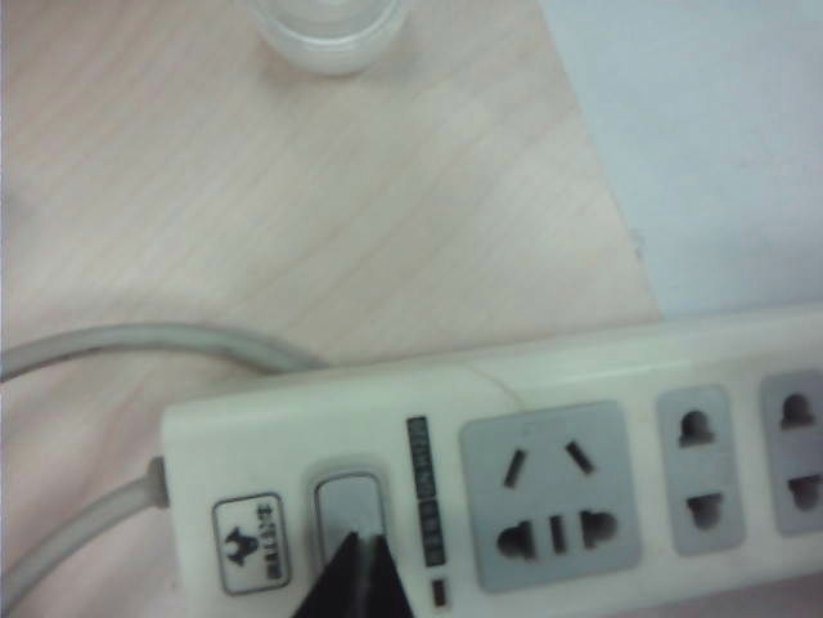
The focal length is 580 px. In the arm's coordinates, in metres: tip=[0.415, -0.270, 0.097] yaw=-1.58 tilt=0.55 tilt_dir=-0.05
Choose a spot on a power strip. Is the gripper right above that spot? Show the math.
Power strip: pixel (593, 475)
Going straight down, the gripper lands at: (371, 511)
Gap right in the image ≈ 0.045 m
Gap up in the image ≈ 0.006 m
Image right, in the arm's axes = (cos(yaw), sin(yaw)) = (cos(-1.58), sin(-1.58)) = (-0.009, -1.000)
Image up, in the arm's axes = (-sin(yaw), cos(yaw)) = (1.000, -0.009)
Move = gap right × image right + gap up × image up = 0.045 × (-0.009, -1.000) + 0.006 × (1.000, -0.009) = (0.006, -0.045) m
Target = tip + move = (0.415, -0.270) + (0.006, -0.045) = (0.421, -0.315) m
Length of the move = √(0.006² + (-0.045)²) = 0.045 m
Lined up (within 0.02 m)? 0.045 ≥ 0.02, so no
